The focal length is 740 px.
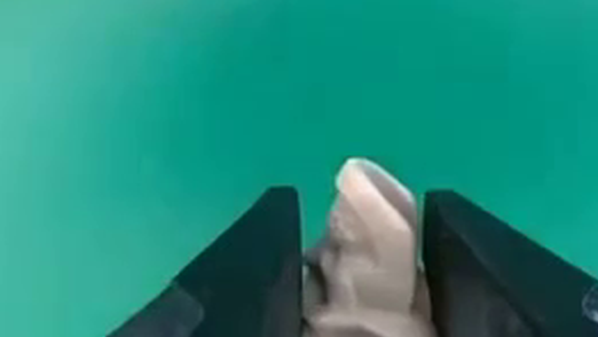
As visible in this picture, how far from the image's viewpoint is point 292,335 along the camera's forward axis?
0.087 meters

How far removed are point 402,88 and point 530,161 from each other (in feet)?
0.077

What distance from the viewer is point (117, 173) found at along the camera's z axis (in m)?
0.119

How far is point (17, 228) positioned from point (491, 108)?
78 mm

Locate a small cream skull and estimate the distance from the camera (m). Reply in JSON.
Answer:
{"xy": [363, 310], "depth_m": 0.104}

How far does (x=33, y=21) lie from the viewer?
11.1 centimetres

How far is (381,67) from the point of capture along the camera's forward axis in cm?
11.4

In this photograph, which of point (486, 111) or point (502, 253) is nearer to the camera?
point (502, 253)

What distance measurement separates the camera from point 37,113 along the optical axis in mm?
115

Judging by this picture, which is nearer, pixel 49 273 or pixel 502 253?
pixel 502 253

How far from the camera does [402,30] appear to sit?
0.113 meters

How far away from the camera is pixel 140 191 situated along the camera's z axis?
0.119 metres

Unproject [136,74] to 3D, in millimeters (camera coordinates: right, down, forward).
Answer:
(-25, -15, 114)

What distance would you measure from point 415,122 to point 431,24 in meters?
0.016

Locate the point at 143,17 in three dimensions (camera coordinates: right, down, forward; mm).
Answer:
(-24, -23, 112)

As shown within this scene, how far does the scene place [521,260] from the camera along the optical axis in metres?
0.082

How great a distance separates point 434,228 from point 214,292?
0.121 feet
